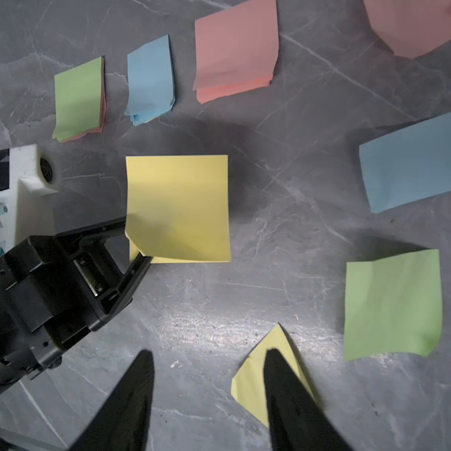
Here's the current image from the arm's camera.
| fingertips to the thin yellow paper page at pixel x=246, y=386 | Right by 0.041 m; down by 0.149 m; forward by 0.086 m |
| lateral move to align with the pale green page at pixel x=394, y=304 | Right by 0.145 m |
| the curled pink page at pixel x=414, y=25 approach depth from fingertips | 0.164 m |
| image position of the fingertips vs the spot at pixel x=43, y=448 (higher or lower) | Higher |
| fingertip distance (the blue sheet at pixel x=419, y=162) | 0.200 m |
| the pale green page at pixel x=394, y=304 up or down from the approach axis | Down |
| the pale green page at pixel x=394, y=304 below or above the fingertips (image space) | Above |
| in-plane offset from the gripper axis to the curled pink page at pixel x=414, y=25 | Right by 0.154 m; up by 0.124 m |
